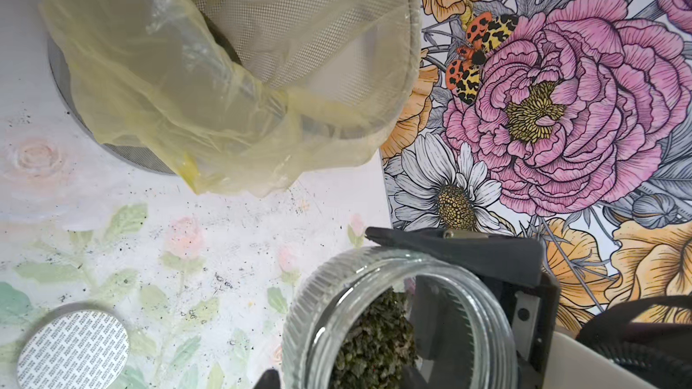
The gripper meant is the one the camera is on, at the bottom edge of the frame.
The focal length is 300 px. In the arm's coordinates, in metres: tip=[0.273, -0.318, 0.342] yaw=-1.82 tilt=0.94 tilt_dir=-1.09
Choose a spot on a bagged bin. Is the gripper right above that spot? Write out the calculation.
Bagged bin: at (319, 26)
Spot straight below the gripper: (128, 292)
Offset right in the image ≈ 0.128 m
Offset up in the image ≈ 0.269 m
Image right, in the arm's axes = (cos(yaw), sin(yaw)) = (cos(-1.82), sin(-1.82)) = (-0.247, -0.969)
Image up, in the arm's axes = (-sin(yaw), cos(yaw)) = (0.969, -0.247)
Move = offset right × image right + offset up × image up = 0.128 × (-0.247, -0.969) + 0.269 × (0.969, -0.247) = (0.229, -0.190) m
New position = tip + move = (0.273, -0.318) + (0.229, -0.190) = (0.502, -0.508) m
Distance to move = √(0.229² + (-0.190)²) = 0.298 m
Lined up (within 0.02 m)? 0.298 ≥ 0.02, so no
